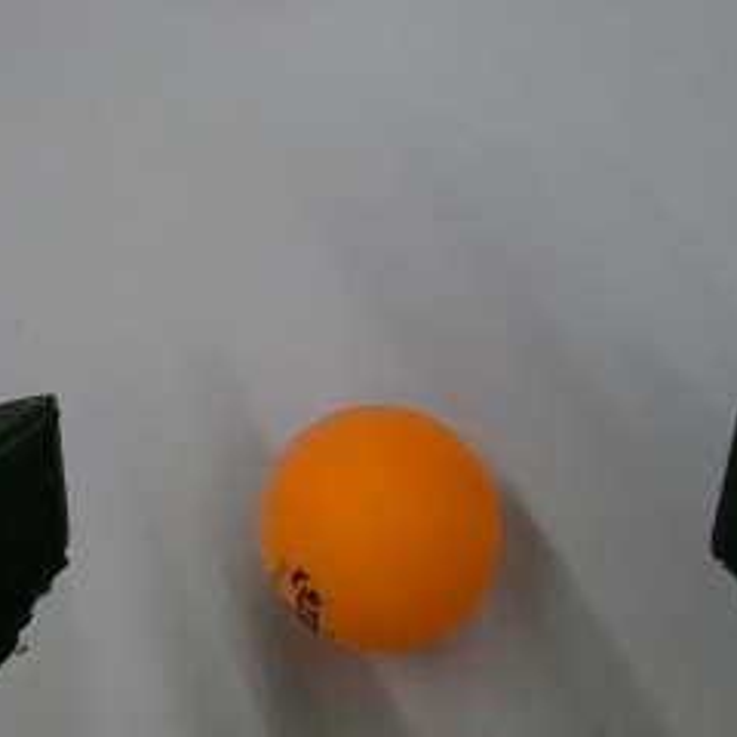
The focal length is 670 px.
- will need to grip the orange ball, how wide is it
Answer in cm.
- 3.9 cm or so.
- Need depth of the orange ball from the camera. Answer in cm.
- The depth is 9.9 cm.
